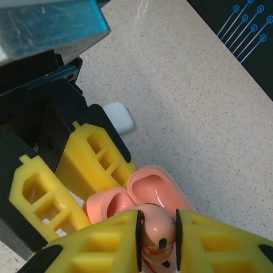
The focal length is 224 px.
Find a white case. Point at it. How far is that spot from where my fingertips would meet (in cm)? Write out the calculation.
Where the fingertips would meet: pixel (158, 221), depth ≈ 9.3 cm
White case: pixel (118, 116), depth ≈ 38.2 cm
Forward = object depth - fingertip depth = 38.2 - 9.3 = 28.9 cm
Right of the fingertips ≈ -6.5 cm
Down from the fingertips ≈ -7.2 cm
Total distance = √(forward² + right² + down²) = √(28.9² + (-6.5)² + (-7.2)²) = 30.5 cm
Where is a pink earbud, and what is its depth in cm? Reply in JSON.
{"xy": [158, 227], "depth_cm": 8.0}
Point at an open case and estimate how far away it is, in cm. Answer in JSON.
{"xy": [156, 192], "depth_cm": 11.1}
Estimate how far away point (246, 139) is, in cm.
49.4
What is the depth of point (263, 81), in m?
0.60
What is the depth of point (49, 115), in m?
0.11
